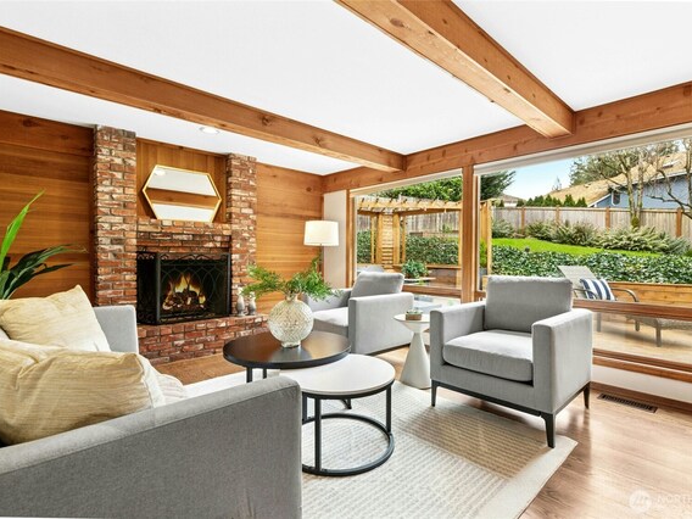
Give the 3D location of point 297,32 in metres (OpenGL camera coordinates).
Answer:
(-0.26, 1.24, -2.06)

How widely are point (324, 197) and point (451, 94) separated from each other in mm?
3045

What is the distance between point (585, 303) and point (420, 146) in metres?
2.26

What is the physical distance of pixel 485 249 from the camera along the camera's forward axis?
386cm

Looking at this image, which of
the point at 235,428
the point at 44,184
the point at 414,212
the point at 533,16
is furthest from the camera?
the point at 414,212

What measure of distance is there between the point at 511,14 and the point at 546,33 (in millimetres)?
304

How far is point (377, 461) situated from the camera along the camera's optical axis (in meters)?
1.89

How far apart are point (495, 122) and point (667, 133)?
1.24 meters

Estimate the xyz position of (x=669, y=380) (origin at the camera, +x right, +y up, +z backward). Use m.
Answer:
(2.32, -0.87, -2.66)

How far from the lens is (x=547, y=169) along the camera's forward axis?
11.3ft

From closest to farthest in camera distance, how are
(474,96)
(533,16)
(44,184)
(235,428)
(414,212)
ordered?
(235,428) → (533,16) → (474,96) → (44,184) → (414,212)

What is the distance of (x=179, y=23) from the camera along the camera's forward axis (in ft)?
6.55

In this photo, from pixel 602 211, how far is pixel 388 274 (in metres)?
1.96

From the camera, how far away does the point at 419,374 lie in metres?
3.00

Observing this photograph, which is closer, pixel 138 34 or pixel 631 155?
pixel 138 34

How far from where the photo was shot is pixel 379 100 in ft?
9.68

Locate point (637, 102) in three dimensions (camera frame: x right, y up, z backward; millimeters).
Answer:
(2197, 1177, -2792)

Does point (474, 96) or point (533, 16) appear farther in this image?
point (474, 96)

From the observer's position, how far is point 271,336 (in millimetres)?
2560

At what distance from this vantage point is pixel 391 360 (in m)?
3.78

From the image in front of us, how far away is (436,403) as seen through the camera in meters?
2.64

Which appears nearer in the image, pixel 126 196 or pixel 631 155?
pixel 631 155

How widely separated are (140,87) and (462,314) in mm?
2726
